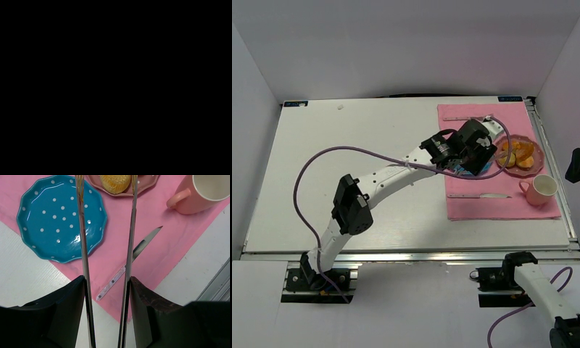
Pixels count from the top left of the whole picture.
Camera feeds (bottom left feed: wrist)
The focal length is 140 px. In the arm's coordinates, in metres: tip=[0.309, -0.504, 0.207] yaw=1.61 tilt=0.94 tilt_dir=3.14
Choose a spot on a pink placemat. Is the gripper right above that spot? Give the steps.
Pink placemat: at (172, 236)
Going straight down, the gripper lands at: (105, 274)
Gap right in the picture ≈ 0.160 m
Gap up in the picture ≈ 0.091 m
Picture right, in the arm's axes = (cos(yaw), sin(yaw)) = (cos(1.61), sin(1.61)) = (-0.039, 0.999)
Picture up, in the arm's axes = (-sin(yaw), cos(yaw)) = (-0.999, -0.039)
Move = gap right × picture right + gap up × picture up = 0.160 × (-0.039, 0.999) + 0.091 × (-0.999, -0.039) = (-0.097, 0.156) m
New position = tip + move = (0.309, -0.504) + (-0.097, 0.156) = (0.212, -0.348) m
Length of the move = √((-0.097)² + 0.156²) = 0.184 m
Lined up (within 0.02 m)? 0.184 ≥ 0.02, so no
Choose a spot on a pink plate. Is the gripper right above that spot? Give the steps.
Pink plate: at (148, 185)
Going straight down, the gripper lands at: (105, 274)
Gap right in the picture ≈ 0.094 m
Gap up in the picture ≈ 0.202 m
Picture right, in the arm's axes = (cos(yaw), sin(yaw)) = (cos(1.61), sin(1.61)) = (-0.039, 0.999)
Picture up, in the arm's axes = (-sin(yaw), cos(yaw)) = (-0.999, -0.039)
Move = gap right × picture right + gap up × picture up = 0.094 × (-0.039, 0.999) + 0.202 × (-0.999, -0.039) = (-0.205, 0.086) m
New position = tip + move = (0.309, -0.504) + (-0.205, 0.086) = (0.104, -0.418) m
Length of the move = √((-0.205)² + 0.086²) = 0.222 m
Lined up (within 0.02 m)? 0.222 ≥ 0.02, so no
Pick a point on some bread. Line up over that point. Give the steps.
Bread: at (115, 183)
Going straight down, the gripper lands at: (105, 274)
Gap right in the picture ≈ 0.016 m
Gap up in the picture ≈ 0.189 m
Picture right, in the arm's axes = (cos(yaw), sin(yaw)) = (cos(1.61), sin(1.61)) = (-0.039, 0.999)
Picture up, in the arm's axes = (-sin(yaw), cos(yaw)) = (-0.999, -0.039)
Move = gap right × picture right + gap up × picture up = 0.016 × (-0.039, 0.999) + 0.189 × (-0.999, -0.039) = (-0.189, 0.009) m
New position = tip + move = (0.309, -0.504) + (-0.189, 0.009) = (0.120, -0.495) m
Length of the move = √((-0.189)² + 0.009²) = 0.189 m
Already lined up (within 0.02 m)? 0.189 ≥ 0.02, so no
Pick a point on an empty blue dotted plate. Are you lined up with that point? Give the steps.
Empty blue dotted plate: at (53, 218)
Going straight down, the gripper lands at: (105, 274)
Gap right in the picture ≈ -0.121 m
Gap up in the picture ≈ 0.128 m
Picture right, in the arm's axes = (cos(yaw), sin(yaw)) = (cos(1.61), sin(1.61)) = (-0.039, 0.999)
Picture up, in the arm's axes = (-sin(yaw), cos(yaw)) = (-0.999, -0.039)
Move = gap right × picture right + gap up × picture up = -0.121 × (-0.039, 0.999) + 0.128 × (-0.999, -0.039) = (-0.123, -0.126) m
New position = tip + move = (0.309, -0.504) + (-0.123, -0.126) = (0.186, -0.630) m
Length of the move = √((-0.123)² + (-0.126)²) = 0.176 m
Lined up (within 0.02 m)? 0.176 ≥ 0.02, so no
